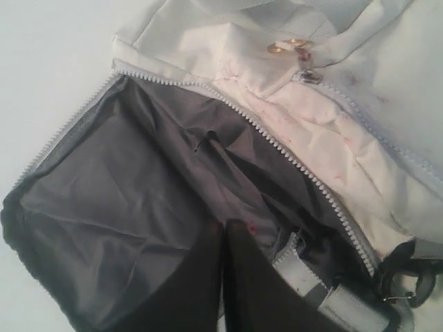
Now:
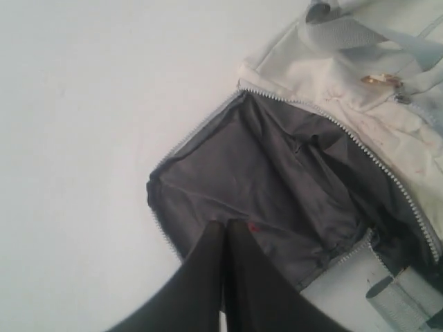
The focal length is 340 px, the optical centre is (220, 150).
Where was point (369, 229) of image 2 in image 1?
[293, 234]
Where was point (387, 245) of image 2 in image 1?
[312, 251]
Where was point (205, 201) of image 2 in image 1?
[85, 228]
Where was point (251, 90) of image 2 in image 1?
[129, 74]
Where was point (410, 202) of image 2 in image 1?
[331, 205]
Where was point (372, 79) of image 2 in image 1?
[279, 48]
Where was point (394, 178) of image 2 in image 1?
[312, 178]
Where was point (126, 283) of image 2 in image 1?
out of view
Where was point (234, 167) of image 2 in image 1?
[119, 179]
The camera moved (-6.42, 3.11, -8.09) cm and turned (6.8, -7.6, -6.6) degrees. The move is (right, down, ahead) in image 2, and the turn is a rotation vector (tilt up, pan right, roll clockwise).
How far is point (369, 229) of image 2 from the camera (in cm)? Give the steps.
Match in image 1: (293, 234)
Lens distortion: small
Without the rotation = (293, 234) rotated by (-6.8, 7.6, 6.6) degrees = (332, 294)
Parallax in y = 294 - 229 = 65 px
Pixels from centre = 294 - 150 = 144 px
Depth = (focal length * move down - pixels from centre * move ahead) / parallax = (340 * 3.11 - 144 * (-8.09)) / 65 = (1057.4 - (-1164.96)) / 65 = 2222.36 / 65 = 34.2 cm
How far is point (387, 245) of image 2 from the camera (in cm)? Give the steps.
Match in image 1: (312, 251)
Lens distortion: small
Without the rotation = (312, 251) rotated by (-6.8, 7.6, 6.6) degrees = (352, 316)
Parallax in y = 316 - 245 = 71 px
Pixels from centre = 316 - 150 = 166 px
Depth = (focal length * move down - pixels from centre * move ahead) / parallax = (340 * 3.11 - 166 * (-8.09)) / 71 = (1057.4 - (-1342.94)) / 71 = 2400.34 / 71 = 33.8 cm
